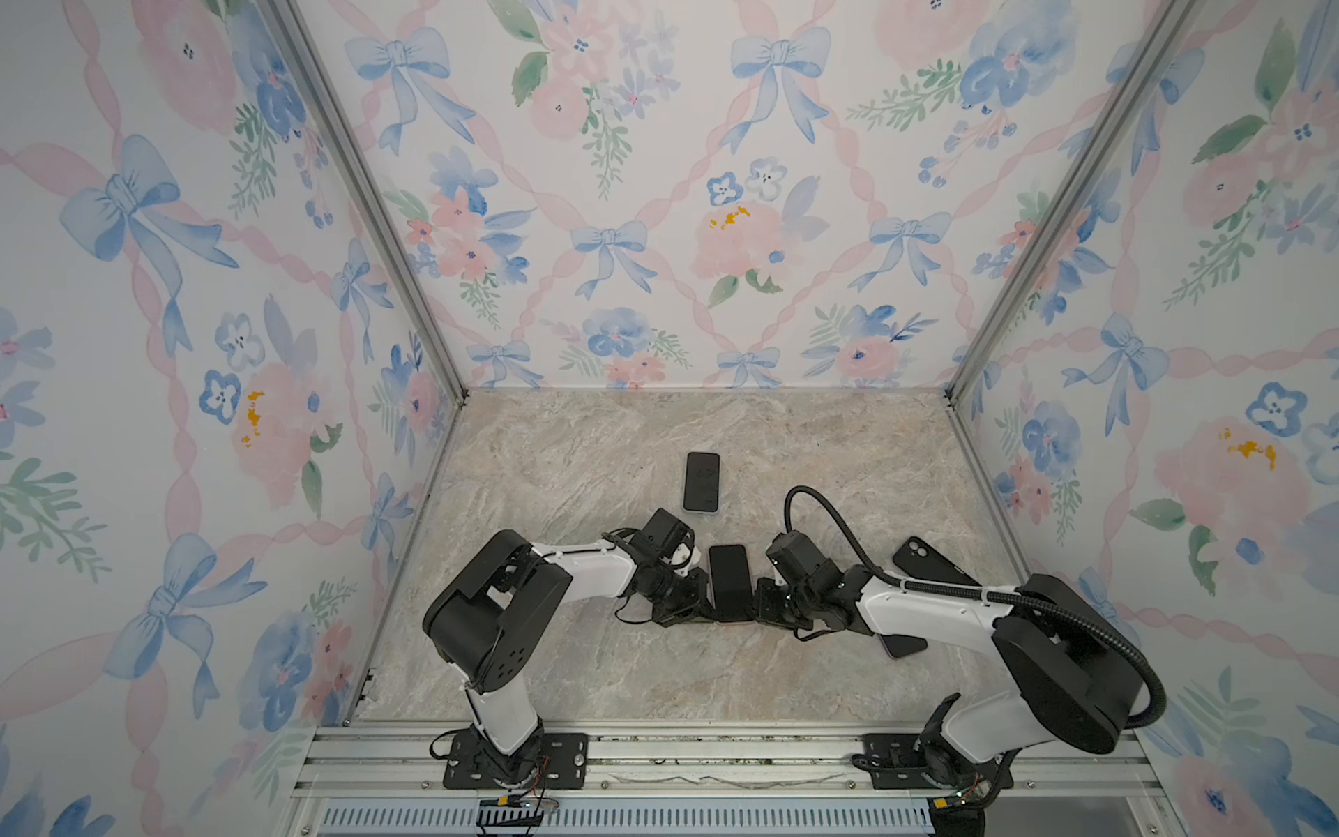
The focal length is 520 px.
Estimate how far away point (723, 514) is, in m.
1.03
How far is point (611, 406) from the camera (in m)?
1.21
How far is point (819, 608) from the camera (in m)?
0.68
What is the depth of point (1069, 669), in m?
0.45
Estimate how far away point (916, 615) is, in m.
0.57
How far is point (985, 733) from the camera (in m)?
0.59
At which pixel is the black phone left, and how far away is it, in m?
(701, 476), 1.073 m
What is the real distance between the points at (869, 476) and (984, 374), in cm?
38.0
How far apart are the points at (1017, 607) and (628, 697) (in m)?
0.57
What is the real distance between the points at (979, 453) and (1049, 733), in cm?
83.4
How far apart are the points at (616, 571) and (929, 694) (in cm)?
55.2
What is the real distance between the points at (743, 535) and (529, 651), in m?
0.58
